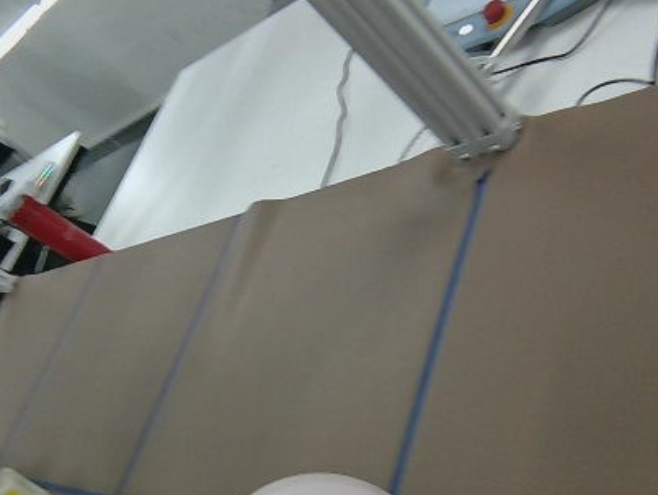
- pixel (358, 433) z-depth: 615 mm.
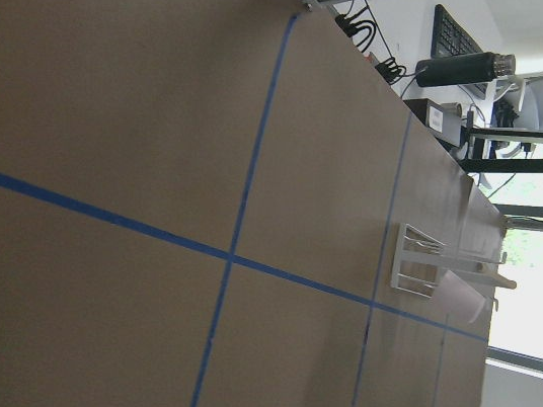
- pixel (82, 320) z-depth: 443 mm.
